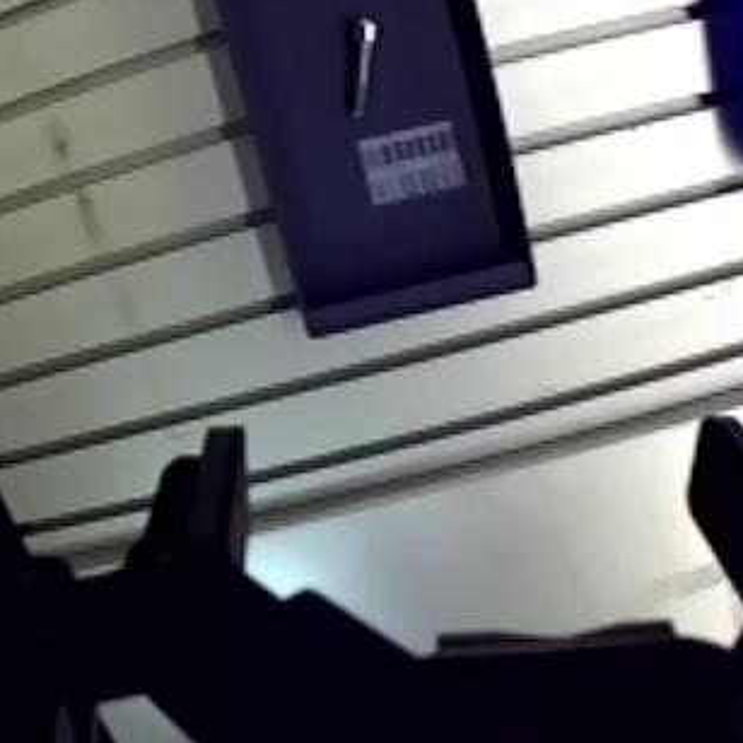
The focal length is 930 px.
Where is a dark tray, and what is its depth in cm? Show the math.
Location: (392, 186)
Opposite edges: (256, 147), (492, 86)
Apparent size = sqrt((492 - 256)^2 + (147 - 86)^2) = 244 px
Physical size ≈ 12.6 cm
Depth = focal length * physical size / apparent size = 930 * 12.6 / 244 = 48.0 cm
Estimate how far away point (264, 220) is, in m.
0.511
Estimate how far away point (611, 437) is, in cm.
52.9
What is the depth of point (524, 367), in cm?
52.4
